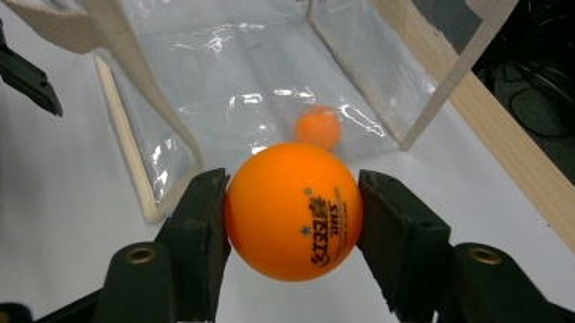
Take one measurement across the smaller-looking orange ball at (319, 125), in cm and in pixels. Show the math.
True span ~ 3.6 cm
Edges: (299, 120), (340, 131)
Span in pixels = sqrt((340 - 299)**2 + (131 - 120)**2) = 42 px
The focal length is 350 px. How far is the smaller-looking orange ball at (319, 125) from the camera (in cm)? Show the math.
Depth = focal length * true span / span in pixels = 350 * 3.6 / 42 = 30.0 cm
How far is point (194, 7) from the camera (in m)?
0.377
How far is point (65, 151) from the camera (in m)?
0.273
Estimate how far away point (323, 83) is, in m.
0.361
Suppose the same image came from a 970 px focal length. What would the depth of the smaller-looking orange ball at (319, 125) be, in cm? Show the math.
Depth = focal length * true span / span in pixels = 970 * 3.6 / 42 = 83.1 cm
